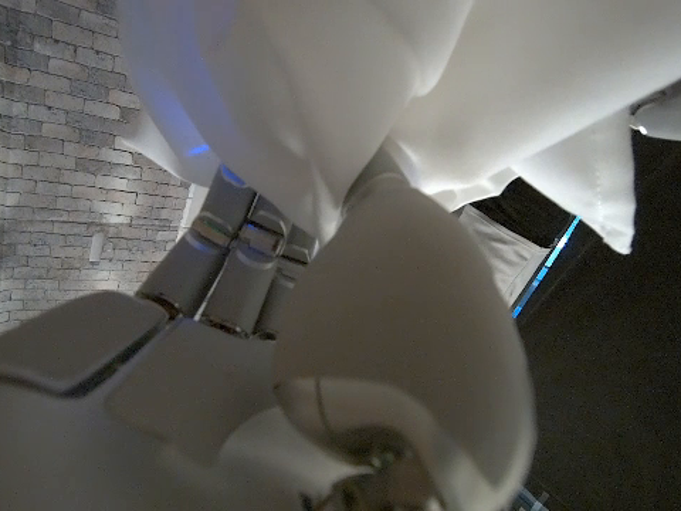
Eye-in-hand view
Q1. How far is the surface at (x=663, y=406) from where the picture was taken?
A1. approx. 1.29m

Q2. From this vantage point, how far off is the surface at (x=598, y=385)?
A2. approx. 1.40m

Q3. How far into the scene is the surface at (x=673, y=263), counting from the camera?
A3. approx. 1.33m

